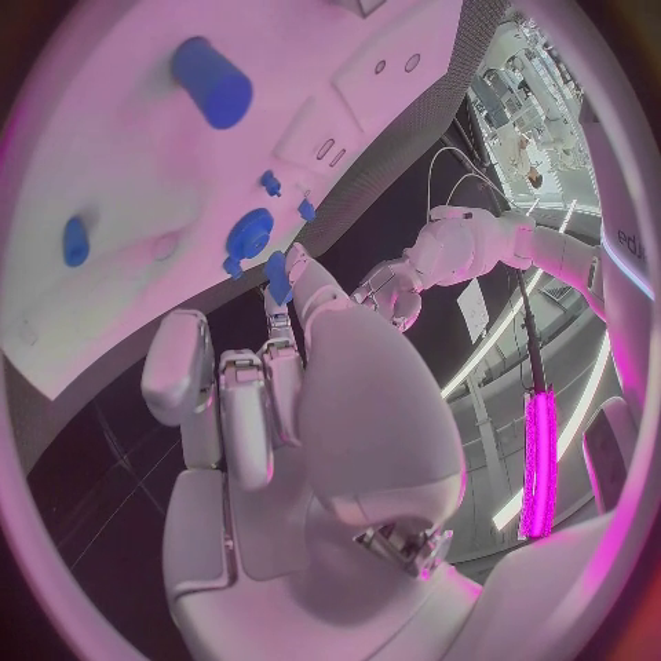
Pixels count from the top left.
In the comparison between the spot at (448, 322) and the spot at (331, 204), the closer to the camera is the spot at (331, 204).
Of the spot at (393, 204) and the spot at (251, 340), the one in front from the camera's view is the spot at (393, 204).
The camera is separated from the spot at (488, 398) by 217 cm.
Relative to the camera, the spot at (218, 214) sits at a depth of 14 cm.
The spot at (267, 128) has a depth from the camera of 10 cm.
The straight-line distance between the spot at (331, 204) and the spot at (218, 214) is 26 cm.
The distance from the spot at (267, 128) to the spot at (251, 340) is 83 cm.
